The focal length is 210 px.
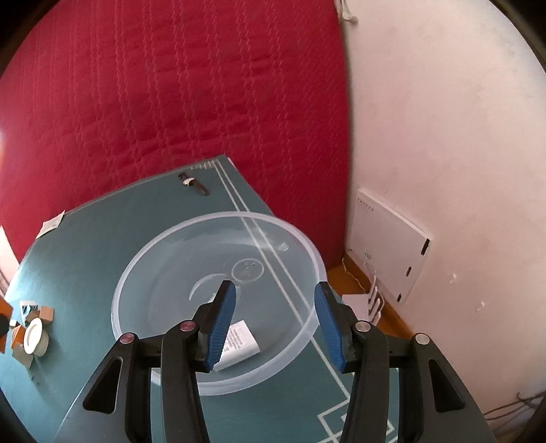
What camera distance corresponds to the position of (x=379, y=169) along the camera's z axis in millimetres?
684

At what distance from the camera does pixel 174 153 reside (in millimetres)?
580

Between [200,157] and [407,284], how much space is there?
862 millimetres

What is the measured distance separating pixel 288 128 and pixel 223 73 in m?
0.29

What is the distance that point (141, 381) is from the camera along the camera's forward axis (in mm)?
49

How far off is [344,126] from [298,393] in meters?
0.84

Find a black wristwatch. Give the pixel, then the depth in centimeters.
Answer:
[193,184], 45.9 centimeters

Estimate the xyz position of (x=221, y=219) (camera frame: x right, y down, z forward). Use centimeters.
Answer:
(-7.1, -1.6, 28.0)

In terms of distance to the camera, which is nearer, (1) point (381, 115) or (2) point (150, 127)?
(2) point (150, 127)

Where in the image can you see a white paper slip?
[51, 223]

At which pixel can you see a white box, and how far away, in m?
[392, 245], 0.705 m

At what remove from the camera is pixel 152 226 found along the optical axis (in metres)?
0.34

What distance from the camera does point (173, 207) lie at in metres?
0.39

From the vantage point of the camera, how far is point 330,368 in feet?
0.47

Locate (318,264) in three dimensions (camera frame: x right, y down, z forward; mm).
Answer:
(42, 32, 193)

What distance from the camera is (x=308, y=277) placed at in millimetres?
208

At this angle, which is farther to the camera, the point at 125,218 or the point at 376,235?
the point at 376,235

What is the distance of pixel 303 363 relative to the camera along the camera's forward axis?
0.490 feet

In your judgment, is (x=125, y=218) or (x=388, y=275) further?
(x=388, y=275)
